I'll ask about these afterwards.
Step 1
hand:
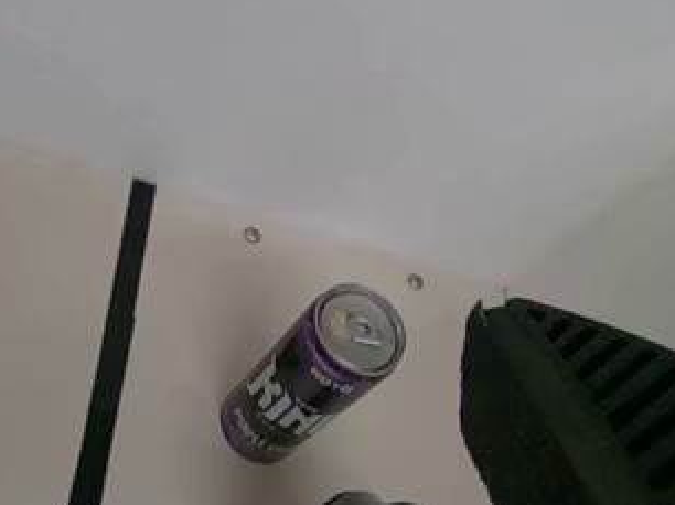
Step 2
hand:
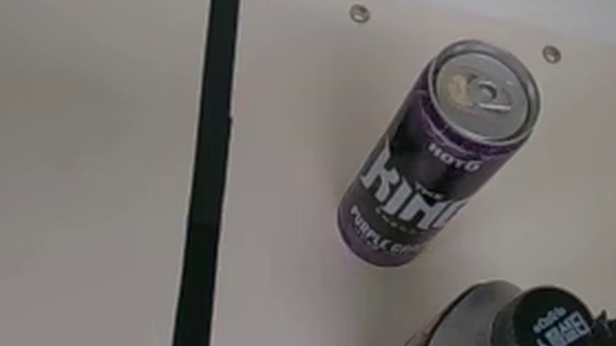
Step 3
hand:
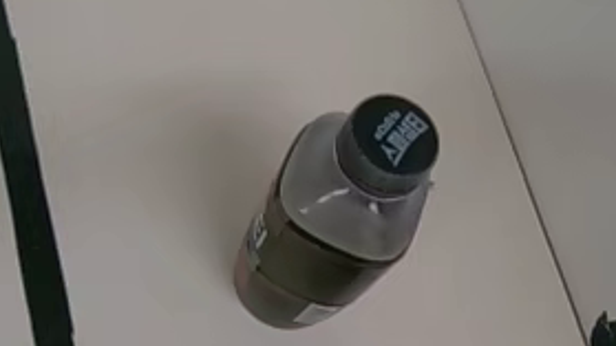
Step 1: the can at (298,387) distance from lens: 19.1 in
